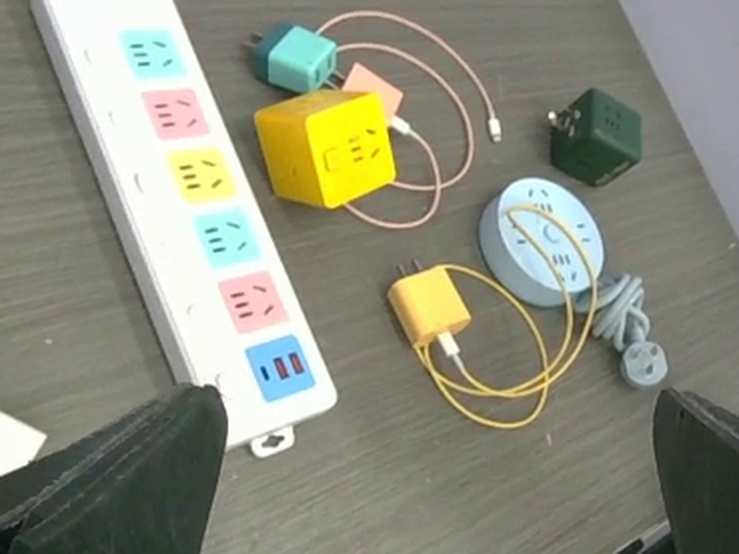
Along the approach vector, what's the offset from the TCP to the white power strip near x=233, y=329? around 19.5 centimeters
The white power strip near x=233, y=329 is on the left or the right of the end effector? left
